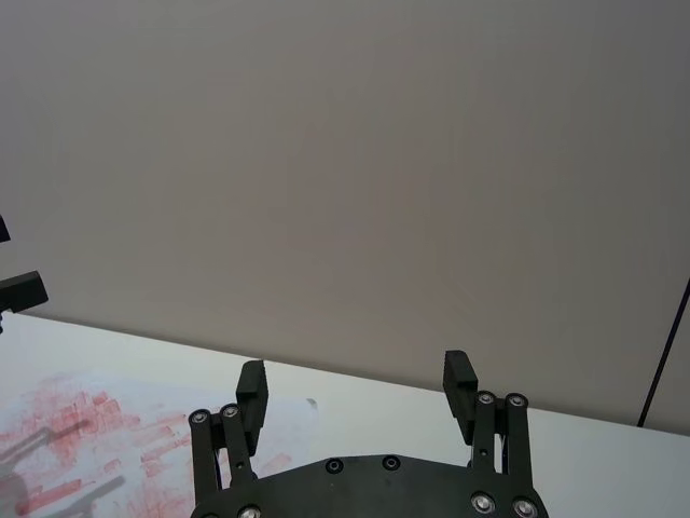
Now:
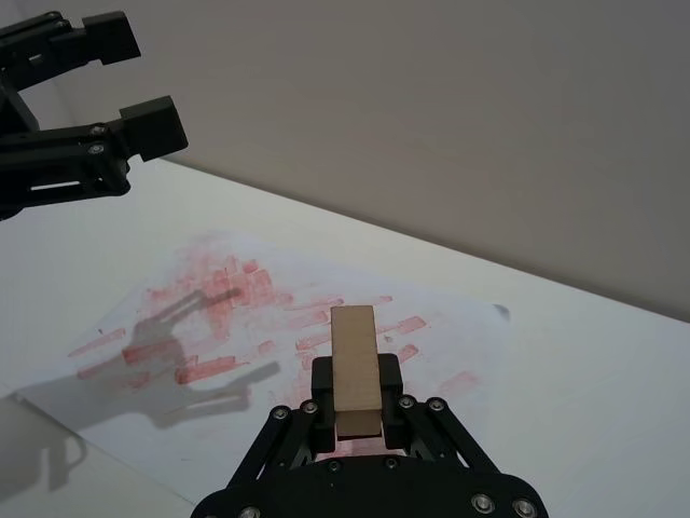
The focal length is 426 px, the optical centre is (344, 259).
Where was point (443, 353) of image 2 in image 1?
[265, 442]
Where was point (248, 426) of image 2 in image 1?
out of view
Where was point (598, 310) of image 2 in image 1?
[377, 392]
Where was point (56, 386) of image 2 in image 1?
out of view
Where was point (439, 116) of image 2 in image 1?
[251, 265]
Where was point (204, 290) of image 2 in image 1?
[51, 426]
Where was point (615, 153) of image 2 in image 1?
[361, 283]
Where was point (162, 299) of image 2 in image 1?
[4, 441]
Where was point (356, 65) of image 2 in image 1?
[188, 232]
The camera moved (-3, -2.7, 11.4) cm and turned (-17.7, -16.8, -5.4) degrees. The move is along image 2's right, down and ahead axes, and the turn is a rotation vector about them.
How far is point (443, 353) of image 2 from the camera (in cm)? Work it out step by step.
Match in image 1: (265, 442)
Lens distortion: small
Without the rotation = (265, 442) rotated by (17.7, 16.8, 5.4) degrees = (383, 297)
Parallax in x = 383 - 443 = -60 px
Pixels from centre = 383 - 344 = 39 px
Depth = (focal length * move right - pixels from centre * move ahead) / parallax = (426 * (-3) - 39 * 11.4) / (-60) = (-1278 - 444.6) / (-60) = -1722.6 / (-60) = 28.7 cm
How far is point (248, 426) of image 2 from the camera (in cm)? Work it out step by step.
Match in image 1: out of view, so can't triangulate
Depth ~ 26.0 cm
